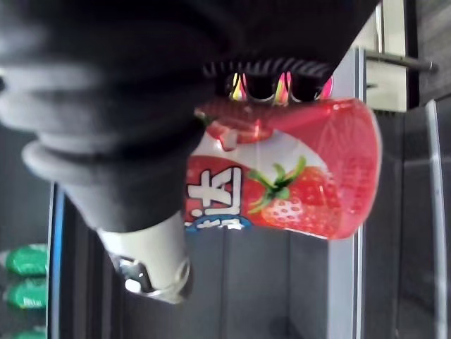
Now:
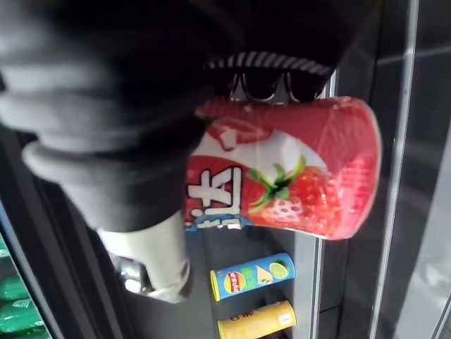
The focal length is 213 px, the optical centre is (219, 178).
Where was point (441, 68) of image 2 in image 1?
out of view
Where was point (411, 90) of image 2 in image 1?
[439, 184]
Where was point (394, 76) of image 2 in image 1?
[419, 171]
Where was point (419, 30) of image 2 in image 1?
[438, 132]
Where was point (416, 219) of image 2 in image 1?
out of view
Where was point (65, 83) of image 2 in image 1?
on the gripper
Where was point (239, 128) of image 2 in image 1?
moved
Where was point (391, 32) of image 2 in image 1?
[410, 133]
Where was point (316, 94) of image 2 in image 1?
on the gripper
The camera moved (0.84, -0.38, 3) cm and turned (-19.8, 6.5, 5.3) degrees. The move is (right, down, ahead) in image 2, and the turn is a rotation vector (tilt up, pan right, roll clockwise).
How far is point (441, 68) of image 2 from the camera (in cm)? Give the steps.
Match in image 1: out of view, so can't triangulate
Estimated depth ~ 43.0 cm
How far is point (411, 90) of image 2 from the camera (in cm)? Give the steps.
Match in image 1: (439, 184)
Lens distortion: small
Without the rotation = (439, 184) rotated by (19.8, -6.5, -5.3) degrees = (402, 92)
Disparity in x = 402 - 411 = -9 px, too small to triangulate
Estimated depth ~ 48.9 cm
